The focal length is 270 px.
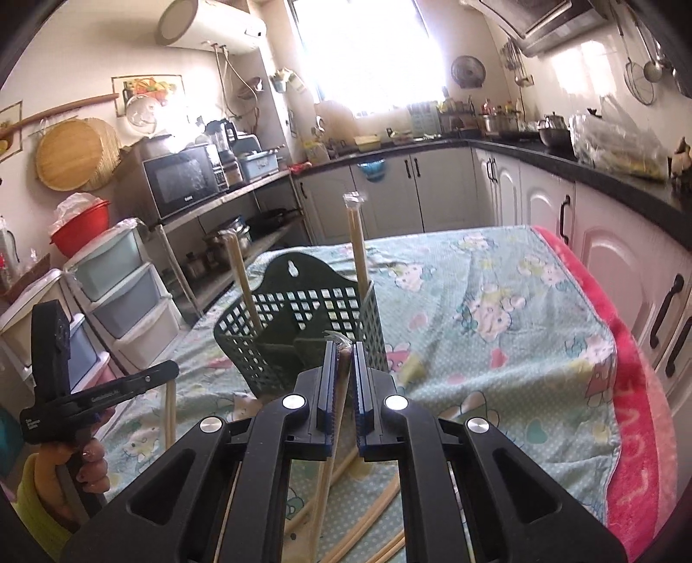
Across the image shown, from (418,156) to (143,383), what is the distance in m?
1.736

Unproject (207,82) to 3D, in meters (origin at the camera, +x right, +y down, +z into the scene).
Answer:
(-1.008, -1.504, 1.340)

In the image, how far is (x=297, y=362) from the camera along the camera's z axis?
0.835 ft

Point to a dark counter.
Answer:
[605, 182]

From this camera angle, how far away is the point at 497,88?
140.7 cm

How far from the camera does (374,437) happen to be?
6.6 cm

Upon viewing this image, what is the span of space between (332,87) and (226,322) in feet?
7.905

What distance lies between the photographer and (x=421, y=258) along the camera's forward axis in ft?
1.725

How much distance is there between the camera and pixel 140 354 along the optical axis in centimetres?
73.2

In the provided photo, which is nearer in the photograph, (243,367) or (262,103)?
(243,367)

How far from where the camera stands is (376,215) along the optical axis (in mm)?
1799

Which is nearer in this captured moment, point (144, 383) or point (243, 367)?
point (144, 383)

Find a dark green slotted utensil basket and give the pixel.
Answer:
[303,321]

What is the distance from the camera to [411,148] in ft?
4.882

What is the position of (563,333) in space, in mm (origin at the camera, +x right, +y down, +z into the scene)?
(284, 62, 251)

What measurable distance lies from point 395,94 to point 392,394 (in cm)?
241.7

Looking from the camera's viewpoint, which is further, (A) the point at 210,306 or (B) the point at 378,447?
(A) the point at 210,306

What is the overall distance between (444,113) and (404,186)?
80.7cm

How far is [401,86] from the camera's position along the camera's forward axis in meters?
1.750
